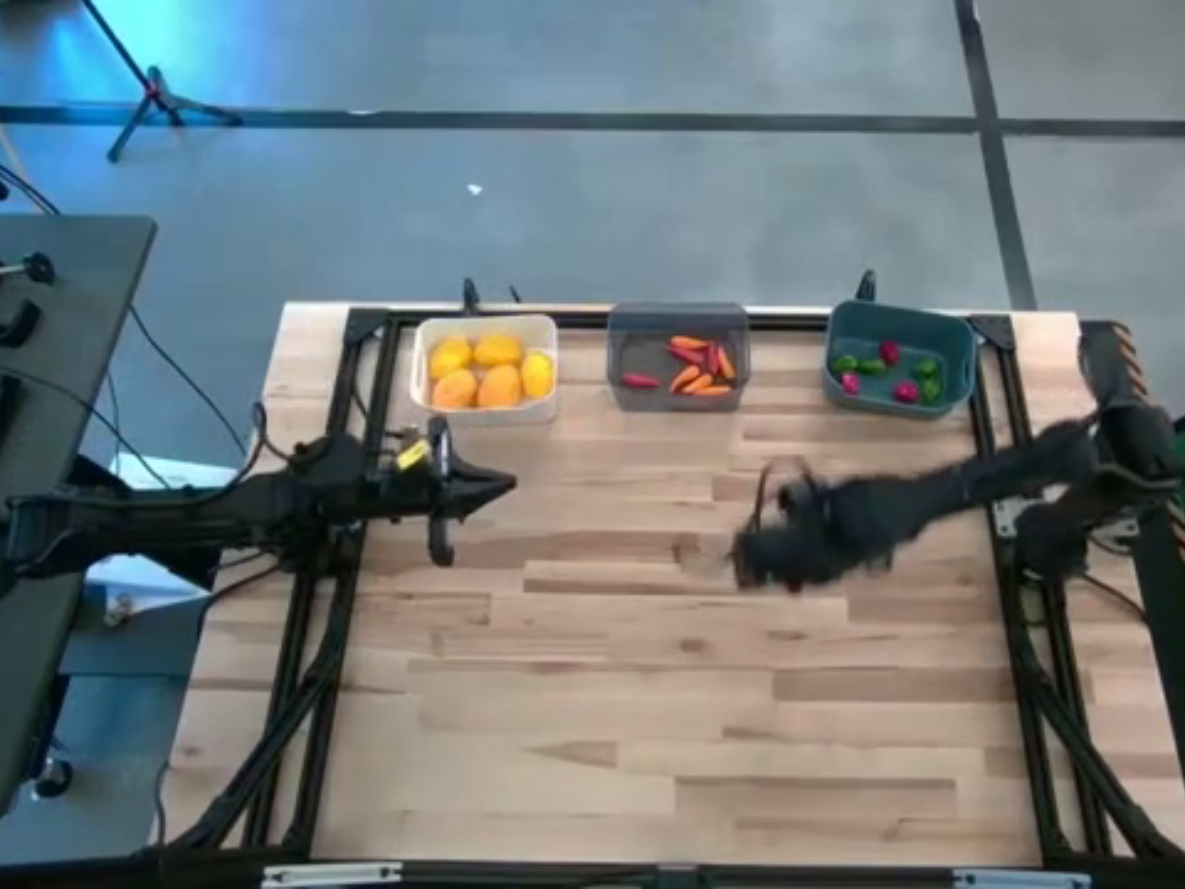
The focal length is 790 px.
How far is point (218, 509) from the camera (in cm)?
83.8
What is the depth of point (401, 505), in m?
0.877
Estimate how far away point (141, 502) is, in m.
0.816
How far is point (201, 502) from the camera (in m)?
0.836
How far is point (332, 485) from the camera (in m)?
0.794
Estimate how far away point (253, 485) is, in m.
0.856
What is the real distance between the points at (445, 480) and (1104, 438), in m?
0.680
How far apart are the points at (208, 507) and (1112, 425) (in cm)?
89.5
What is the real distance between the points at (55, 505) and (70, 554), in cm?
6.4
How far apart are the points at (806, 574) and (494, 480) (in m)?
0.374
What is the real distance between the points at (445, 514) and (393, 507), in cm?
5.7
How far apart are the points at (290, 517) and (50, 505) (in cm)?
25.0
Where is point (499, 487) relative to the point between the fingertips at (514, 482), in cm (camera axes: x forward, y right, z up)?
-1.2, -1.5, -0.5
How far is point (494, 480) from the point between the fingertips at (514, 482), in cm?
2.3
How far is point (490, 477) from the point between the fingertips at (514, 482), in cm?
2.9
